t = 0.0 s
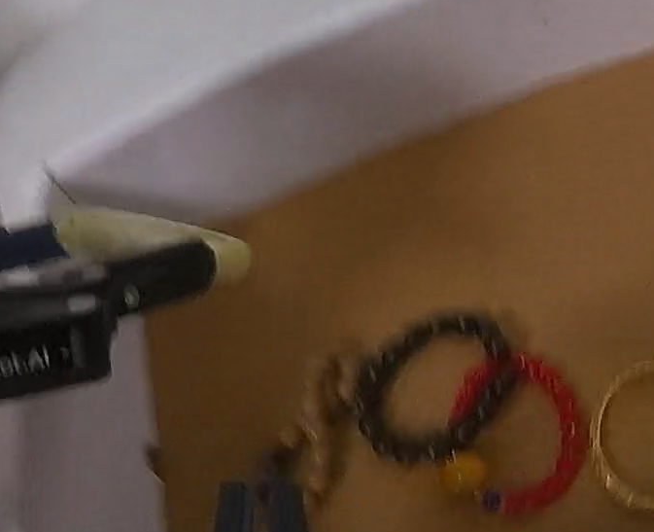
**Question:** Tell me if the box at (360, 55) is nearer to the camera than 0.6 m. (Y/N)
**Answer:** Y

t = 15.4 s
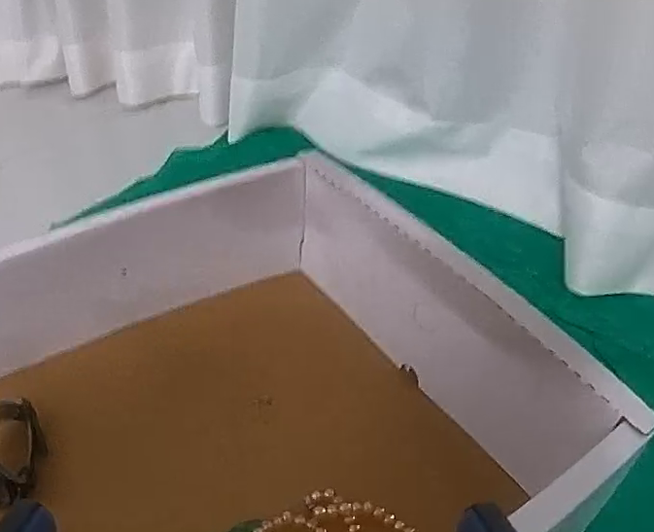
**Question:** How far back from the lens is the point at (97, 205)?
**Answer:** 0.570 m

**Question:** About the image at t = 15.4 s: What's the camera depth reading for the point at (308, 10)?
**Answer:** 0.599 m

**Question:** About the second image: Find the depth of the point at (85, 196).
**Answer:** 0.598 m

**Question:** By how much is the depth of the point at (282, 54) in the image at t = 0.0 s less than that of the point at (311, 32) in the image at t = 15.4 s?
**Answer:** 0.320 m

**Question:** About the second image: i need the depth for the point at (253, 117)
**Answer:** 0.674 m

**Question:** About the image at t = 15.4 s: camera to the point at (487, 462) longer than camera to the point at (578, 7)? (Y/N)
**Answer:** N

